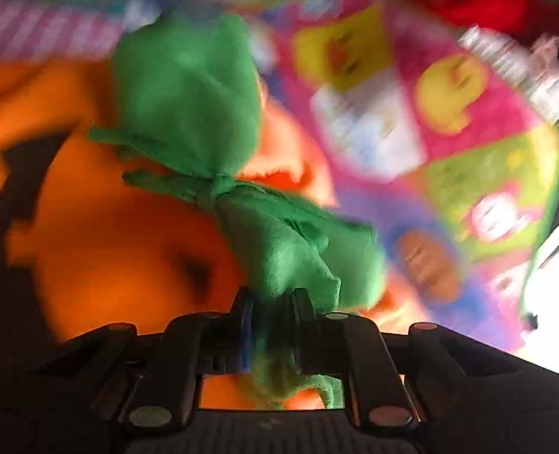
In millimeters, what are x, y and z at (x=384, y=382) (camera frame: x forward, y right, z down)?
(66, 18, 27)

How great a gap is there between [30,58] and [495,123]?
62.7 cm

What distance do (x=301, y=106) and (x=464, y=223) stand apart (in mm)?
368

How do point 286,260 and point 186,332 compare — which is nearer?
point 186,332

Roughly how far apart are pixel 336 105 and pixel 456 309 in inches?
11.05

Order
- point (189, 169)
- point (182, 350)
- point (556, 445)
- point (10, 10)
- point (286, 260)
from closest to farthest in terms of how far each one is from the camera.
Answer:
point (556, 445)
point (182, 350)
point (286, 260)
point (189, 169)
point (10, 10)

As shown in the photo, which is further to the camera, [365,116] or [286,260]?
[365,116]

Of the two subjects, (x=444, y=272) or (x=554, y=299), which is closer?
(x=444, y=272)

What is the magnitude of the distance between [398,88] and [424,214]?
309 mm

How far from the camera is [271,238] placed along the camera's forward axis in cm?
12.8

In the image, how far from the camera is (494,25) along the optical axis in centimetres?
86.1

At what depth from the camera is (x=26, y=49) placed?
0.906 feet

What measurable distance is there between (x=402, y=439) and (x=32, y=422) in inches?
2.26

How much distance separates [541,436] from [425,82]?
2.160ft

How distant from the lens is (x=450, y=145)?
61.4 centimetres

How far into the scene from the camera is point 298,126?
42.0cm

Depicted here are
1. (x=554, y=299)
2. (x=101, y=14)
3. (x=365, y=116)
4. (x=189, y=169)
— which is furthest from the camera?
(x=554, y=299)

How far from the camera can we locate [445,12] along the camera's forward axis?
89.3 centimetres

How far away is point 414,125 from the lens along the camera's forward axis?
63.5cm

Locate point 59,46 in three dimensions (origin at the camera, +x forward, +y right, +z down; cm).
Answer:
(30.1, -19.9, -16.0)

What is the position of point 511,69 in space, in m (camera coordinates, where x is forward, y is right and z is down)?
(0.752, 0.522, -0.342)

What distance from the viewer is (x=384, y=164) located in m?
0.45

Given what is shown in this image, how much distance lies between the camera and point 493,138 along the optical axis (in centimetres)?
57.4
